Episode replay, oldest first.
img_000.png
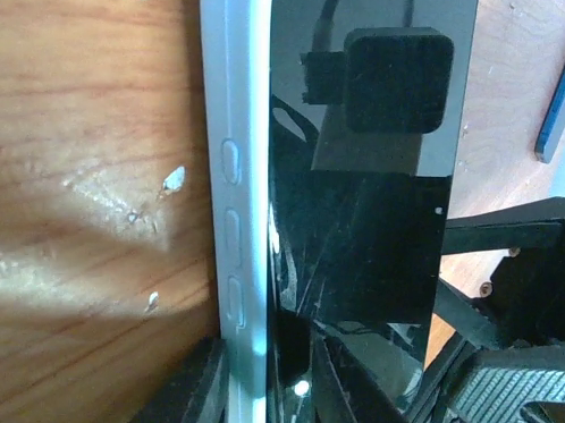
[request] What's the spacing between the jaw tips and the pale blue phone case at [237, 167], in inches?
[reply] 1.9
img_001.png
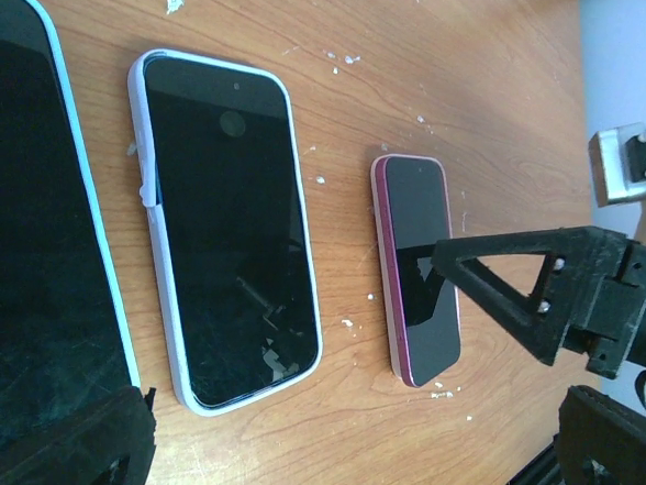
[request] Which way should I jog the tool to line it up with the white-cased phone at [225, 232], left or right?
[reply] left
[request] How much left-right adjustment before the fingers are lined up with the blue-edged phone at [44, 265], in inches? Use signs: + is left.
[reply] 3.9
